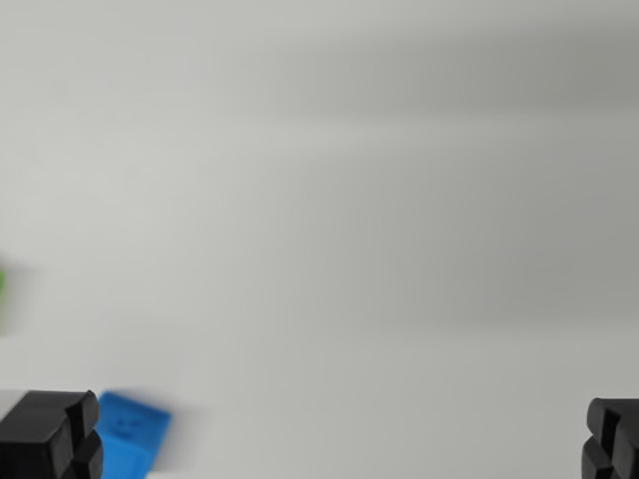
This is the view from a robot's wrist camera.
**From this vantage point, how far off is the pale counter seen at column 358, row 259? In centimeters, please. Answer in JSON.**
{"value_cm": 44.0}

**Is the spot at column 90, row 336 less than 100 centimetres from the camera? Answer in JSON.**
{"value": true}

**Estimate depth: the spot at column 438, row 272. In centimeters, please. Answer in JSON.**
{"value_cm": 44.1}

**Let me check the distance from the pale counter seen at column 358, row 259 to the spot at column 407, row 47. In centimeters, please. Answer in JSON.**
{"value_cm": 14.8}

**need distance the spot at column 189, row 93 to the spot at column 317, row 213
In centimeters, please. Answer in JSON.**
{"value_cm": 11.7}

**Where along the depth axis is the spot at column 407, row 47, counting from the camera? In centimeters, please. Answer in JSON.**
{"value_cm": 40.7}

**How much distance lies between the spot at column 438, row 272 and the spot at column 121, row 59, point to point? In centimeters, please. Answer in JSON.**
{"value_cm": 25.9}

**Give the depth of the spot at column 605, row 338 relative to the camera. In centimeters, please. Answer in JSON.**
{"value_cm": 45.0}

